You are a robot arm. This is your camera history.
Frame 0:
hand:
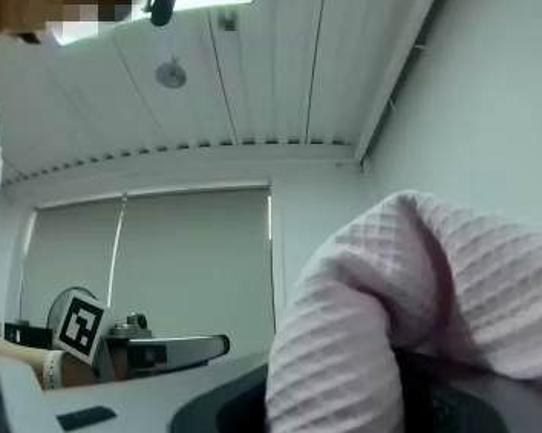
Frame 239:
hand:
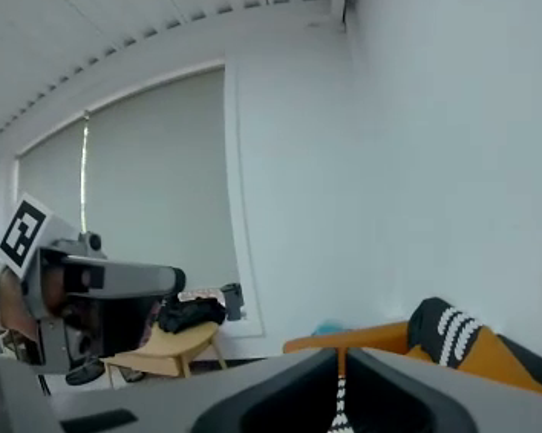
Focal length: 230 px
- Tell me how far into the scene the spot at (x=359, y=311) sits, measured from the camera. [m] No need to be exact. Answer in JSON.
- {"result_m": 1.4}
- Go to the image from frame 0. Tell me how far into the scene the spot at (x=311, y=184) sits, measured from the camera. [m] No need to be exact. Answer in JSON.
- {"result_m": 2.3}
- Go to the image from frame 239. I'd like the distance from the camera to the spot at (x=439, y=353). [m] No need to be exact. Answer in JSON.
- {"result_m": 0.5}
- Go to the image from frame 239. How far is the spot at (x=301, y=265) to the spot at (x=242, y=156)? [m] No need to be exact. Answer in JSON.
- {"result_m": 0.9}
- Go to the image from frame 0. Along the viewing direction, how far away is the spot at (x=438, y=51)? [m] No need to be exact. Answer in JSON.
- {"result_m": 1.0}
